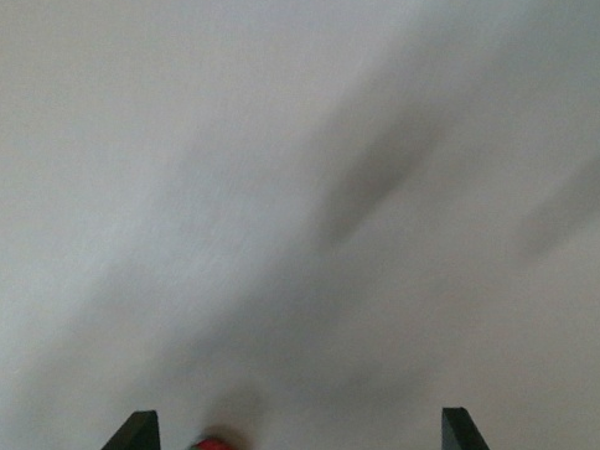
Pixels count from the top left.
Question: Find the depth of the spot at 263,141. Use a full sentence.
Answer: In this image, the depth of the spot at 263,141 is roughly 20.8 cm.

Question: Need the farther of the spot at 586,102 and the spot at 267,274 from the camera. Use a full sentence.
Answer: As for the spot at 586,102 and the spot at 267,274, the farther away is the spot at 267,274.

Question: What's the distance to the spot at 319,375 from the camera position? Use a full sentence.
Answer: The distance between the lens and the spot at 319,375 is 24.7 cm.

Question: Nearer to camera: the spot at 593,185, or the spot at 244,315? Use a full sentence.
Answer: Weighing the spot at 593,185 against the spot at 244,315 for camera distance, the nearer is the spot at 593,185.

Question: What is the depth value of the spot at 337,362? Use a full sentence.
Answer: Seen from the camera, the spot at 337,362 lies at a depth of 24.2 cm.

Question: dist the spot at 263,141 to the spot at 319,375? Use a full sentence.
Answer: A straight line from the spot at 263,141 to the spot at 319,375 would be 12.2 cm long.

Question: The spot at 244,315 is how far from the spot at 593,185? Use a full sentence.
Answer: The 3D distance between the spot at 593,185 and the spot at 244,315 comes to 16.8 cm.

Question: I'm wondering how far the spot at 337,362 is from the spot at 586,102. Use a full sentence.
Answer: The spot at 337,362 lies at a distance from the spot at 586,102 of about 16.2 cm.

